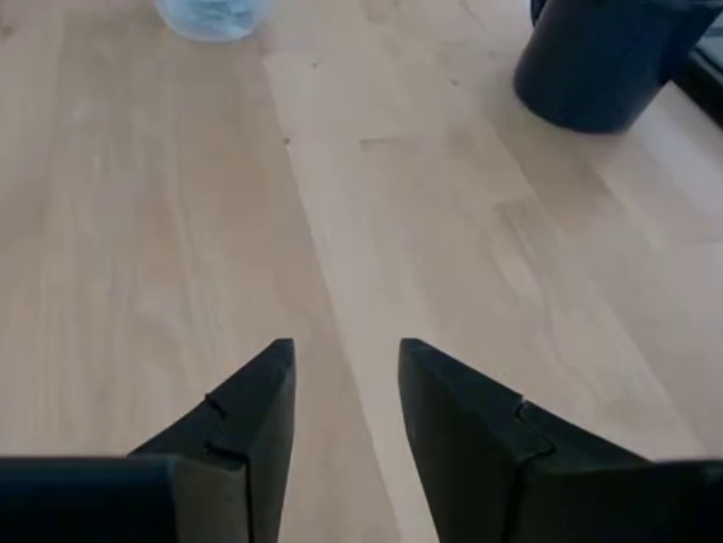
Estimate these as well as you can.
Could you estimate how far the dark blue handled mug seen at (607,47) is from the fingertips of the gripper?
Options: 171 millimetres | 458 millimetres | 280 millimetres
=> 280 millimetres
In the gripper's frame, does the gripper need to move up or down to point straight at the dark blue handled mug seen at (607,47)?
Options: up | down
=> up
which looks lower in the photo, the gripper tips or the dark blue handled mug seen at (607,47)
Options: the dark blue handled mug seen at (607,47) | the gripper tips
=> the gripper tips
